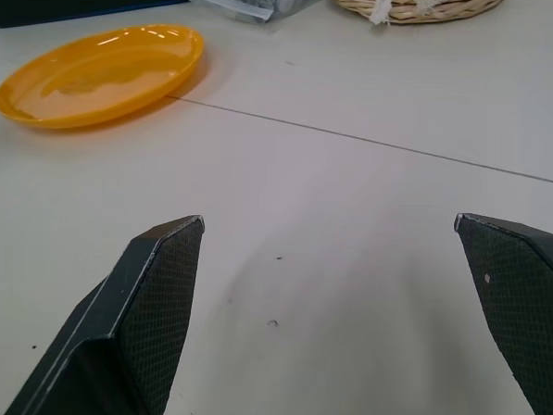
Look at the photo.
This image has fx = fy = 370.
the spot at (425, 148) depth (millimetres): 217
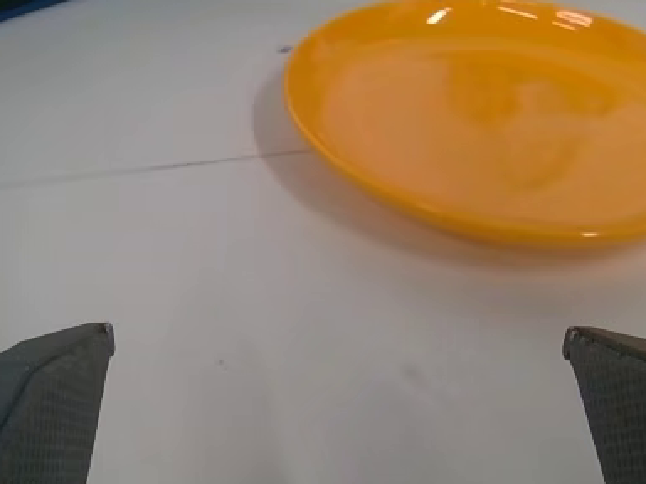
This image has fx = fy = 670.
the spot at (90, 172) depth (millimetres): 261
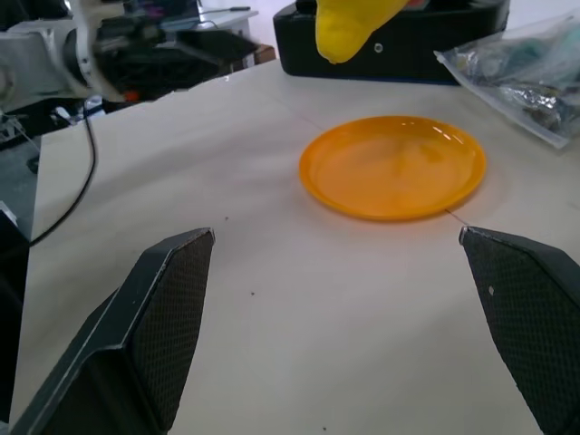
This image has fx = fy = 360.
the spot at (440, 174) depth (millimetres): 367
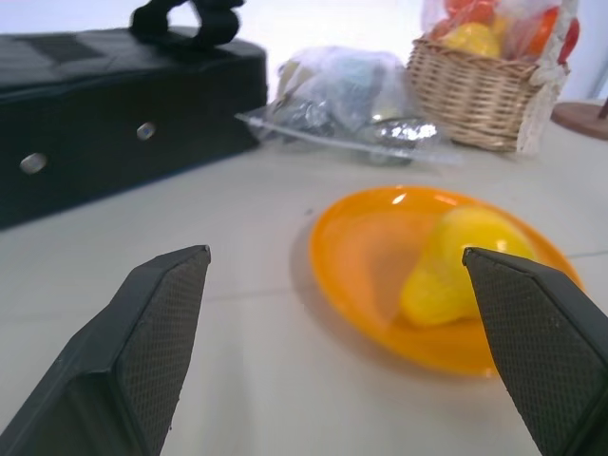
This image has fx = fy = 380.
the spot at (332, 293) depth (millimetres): 234
